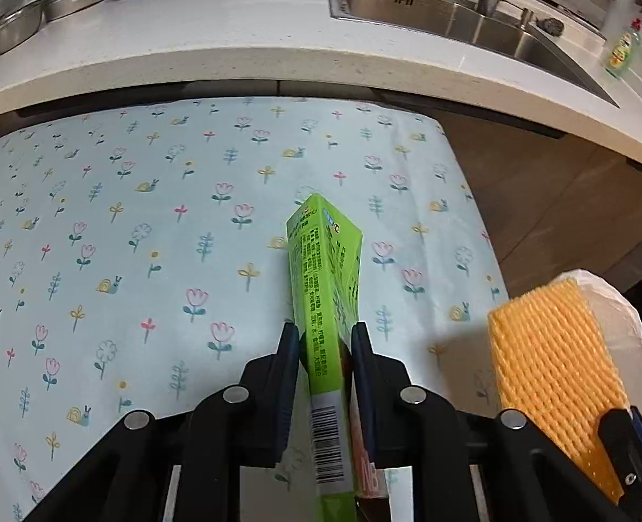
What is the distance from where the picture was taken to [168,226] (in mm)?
239

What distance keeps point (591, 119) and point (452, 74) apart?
0.245 m

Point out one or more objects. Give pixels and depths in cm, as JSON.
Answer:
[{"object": "pale floral tablecloth", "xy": [118, 240], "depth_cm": 22.8}, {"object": "green carton", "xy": [325, 326], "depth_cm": 12.1}]

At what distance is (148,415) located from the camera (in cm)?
6.8

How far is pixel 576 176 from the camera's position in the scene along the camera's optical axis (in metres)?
0.444

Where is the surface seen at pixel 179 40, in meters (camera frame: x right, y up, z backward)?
(-0.160, 0.245, -0.286)

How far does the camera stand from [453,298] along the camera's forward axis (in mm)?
227

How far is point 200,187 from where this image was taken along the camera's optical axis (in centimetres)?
26.1

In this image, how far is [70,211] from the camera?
0.784 feet

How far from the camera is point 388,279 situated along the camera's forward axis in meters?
0.231

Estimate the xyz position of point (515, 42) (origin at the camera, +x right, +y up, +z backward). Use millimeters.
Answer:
(495, 549, -597)

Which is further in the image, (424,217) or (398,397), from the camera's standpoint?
(424,217)

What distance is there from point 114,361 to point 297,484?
0.450 feet

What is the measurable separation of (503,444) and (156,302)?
0.214 meters

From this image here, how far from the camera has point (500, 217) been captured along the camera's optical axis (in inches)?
21.79

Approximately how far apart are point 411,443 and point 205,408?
0.051 m

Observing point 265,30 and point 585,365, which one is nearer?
point 585,365

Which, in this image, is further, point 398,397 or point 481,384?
point 481,384
